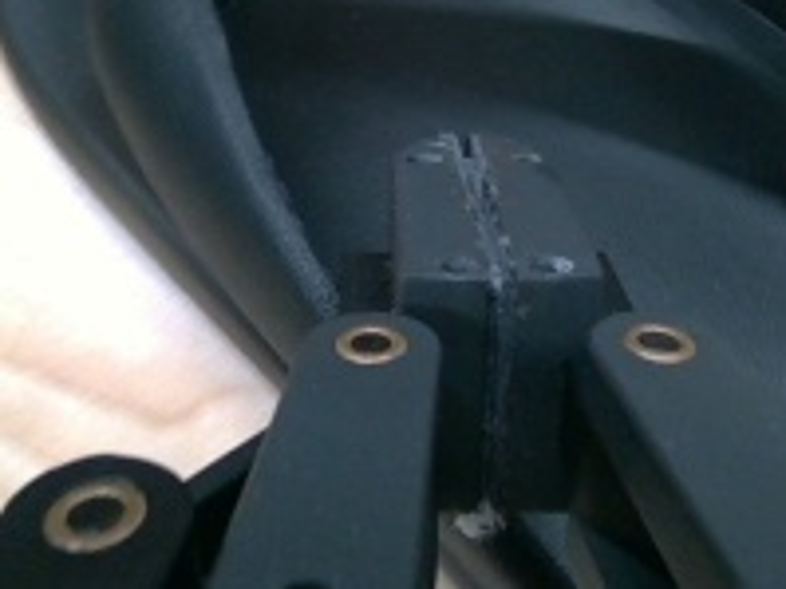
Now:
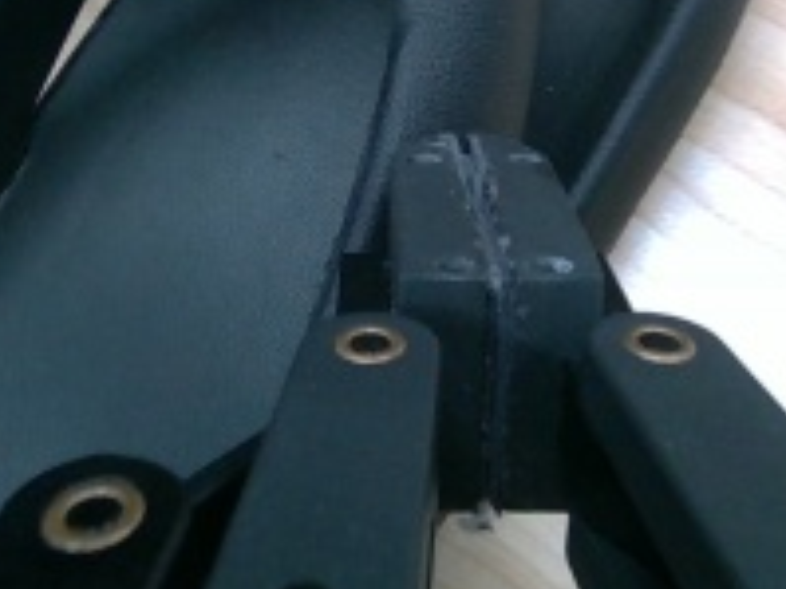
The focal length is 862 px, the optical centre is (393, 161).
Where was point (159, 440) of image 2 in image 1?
out of view
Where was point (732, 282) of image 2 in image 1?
out of view
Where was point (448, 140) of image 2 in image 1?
moved
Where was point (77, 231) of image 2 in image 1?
out of view
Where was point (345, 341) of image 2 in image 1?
on the gripper
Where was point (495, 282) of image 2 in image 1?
on the gripper
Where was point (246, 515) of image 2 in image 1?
on the gripper
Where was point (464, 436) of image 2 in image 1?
on the gripper
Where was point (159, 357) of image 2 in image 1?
out of view
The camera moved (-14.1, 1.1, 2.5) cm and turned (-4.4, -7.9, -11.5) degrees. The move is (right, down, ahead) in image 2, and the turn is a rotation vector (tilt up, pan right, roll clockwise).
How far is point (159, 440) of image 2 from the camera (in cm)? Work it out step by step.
In image 1: out of view, so can't triangulate
Estimated depth ≈ 14.2 cm
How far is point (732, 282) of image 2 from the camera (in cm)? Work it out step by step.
In image 1: out of view, so can't triangulate
Estimated depth ≈ 14.9 cm
